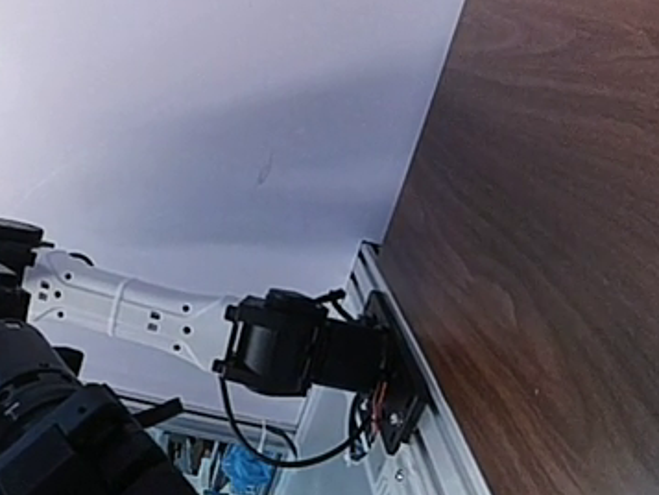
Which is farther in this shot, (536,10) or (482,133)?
(482,133)

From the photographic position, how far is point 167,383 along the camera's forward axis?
31.20 inches

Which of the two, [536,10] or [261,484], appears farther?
[261,484]

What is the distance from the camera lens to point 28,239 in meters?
0.501

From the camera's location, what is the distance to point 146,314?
50.0 centimetres

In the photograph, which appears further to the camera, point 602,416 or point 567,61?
point 567,61

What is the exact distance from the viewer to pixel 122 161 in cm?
68.4

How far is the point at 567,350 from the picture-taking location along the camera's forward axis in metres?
0.324

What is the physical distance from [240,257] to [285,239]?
0.188 ft

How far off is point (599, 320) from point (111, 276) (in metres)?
0.385

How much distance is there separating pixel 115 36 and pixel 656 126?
0.551m

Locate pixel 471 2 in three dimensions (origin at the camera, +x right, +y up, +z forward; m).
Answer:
(0.145, 0.251, 0.598)

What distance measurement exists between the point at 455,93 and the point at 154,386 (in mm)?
526

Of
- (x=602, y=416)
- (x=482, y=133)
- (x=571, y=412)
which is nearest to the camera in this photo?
(x=602, y=416)

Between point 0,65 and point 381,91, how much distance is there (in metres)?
0.431

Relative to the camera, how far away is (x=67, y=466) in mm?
166

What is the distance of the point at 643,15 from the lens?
31.7cm

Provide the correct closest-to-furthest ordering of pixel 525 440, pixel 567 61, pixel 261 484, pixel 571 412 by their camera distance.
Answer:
pixel 571 412, pixel 525 440, pixel 567 61, pixel 261 484

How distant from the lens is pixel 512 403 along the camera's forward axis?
1.181ft

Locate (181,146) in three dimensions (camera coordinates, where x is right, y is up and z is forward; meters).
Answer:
(-0.164, 0.115, 0.686)

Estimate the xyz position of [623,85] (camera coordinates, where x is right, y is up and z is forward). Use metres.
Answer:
(0.167, 0.095, 0.326)

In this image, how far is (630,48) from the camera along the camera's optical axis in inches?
12.75

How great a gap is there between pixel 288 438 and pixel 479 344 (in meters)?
0.484
